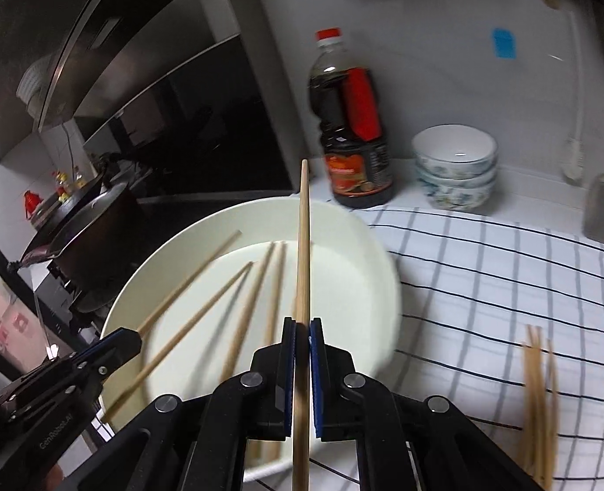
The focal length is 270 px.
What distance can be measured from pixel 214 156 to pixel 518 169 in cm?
54.1

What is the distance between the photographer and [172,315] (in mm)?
287

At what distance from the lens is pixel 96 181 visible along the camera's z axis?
1.977 feet

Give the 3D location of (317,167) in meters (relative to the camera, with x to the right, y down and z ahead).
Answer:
(0.029, -0.147, 0.492)

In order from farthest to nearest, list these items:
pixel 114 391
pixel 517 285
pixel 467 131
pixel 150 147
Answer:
pixel 150 147, pixel 467 131, pixel 517 285, pixel 114 391

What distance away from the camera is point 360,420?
0.208ft

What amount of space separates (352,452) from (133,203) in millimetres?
433

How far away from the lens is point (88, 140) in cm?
69.6

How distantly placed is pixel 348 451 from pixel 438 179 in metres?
0.298

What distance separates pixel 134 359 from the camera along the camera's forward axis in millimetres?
236

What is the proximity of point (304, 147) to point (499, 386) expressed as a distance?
1.524ft

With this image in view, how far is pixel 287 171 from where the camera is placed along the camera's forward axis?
0.443m

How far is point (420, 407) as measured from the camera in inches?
2.54

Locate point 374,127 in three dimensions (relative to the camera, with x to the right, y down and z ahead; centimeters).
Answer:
(9.2, -15.2, 31.3)

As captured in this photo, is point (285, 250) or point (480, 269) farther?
point (285, 250)

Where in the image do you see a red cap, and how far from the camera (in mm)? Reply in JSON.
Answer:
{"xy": [328, 34], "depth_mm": 260}

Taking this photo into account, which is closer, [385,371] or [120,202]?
[385,371]

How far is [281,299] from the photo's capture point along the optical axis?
263 mm
